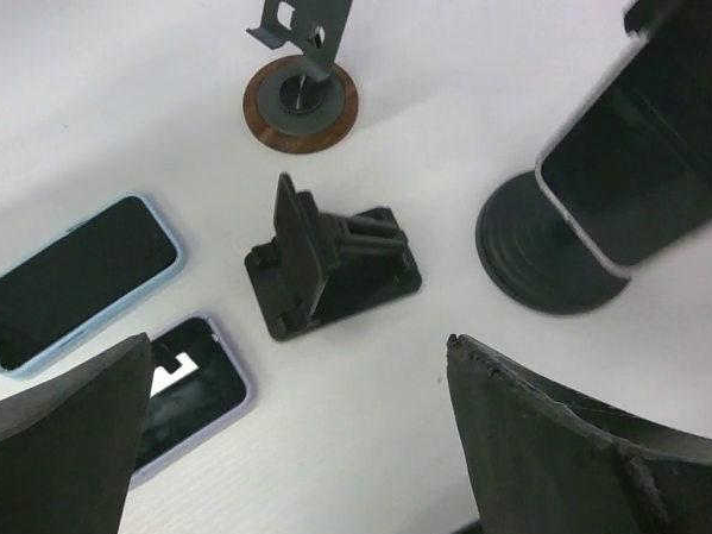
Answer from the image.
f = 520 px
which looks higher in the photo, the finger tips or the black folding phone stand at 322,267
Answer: The black folding phone stand at 322,267 is higher in the photo.
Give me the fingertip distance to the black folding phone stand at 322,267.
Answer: Close to 5.0 in.
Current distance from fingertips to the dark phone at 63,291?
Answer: The dark phone at 63,291 is 10.8 in away.
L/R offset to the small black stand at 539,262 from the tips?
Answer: Just about 6.5 in to the right.
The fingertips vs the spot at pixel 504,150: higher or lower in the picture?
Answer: The fingertips are lower in the picture.
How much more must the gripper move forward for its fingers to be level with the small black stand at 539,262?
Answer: 6.1 in in the pointing direction.
